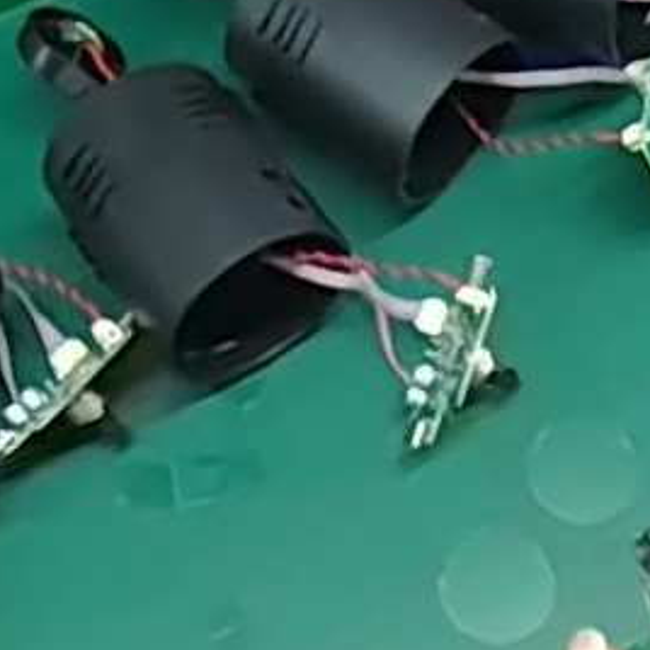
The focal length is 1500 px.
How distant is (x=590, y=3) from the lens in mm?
400

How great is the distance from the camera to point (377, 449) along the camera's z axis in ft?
1.313

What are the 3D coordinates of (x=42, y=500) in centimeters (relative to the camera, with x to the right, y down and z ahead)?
(-7.3, 4.5, 40.3)

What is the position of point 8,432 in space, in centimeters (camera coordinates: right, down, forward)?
(-7.8, 2.7, 38.8)

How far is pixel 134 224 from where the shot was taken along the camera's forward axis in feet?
1.243

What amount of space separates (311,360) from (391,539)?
54mm

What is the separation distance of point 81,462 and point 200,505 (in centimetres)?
3.4

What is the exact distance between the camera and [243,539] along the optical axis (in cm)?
39.4

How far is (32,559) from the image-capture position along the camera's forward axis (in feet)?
1.304

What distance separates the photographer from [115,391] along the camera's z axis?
408 mm

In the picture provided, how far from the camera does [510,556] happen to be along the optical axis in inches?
15.15

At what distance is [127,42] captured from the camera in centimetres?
44.0

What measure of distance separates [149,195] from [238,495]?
3.23 inches

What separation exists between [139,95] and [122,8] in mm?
61

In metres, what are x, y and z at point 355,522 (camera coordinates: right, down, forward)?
(0.008, 0.051, 0.393)

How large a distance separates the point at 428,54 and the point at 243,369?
0.322 feet

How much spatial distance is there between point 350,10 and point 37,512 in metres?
0.155

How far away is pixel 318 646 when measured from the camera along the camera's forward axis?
0.381 meters
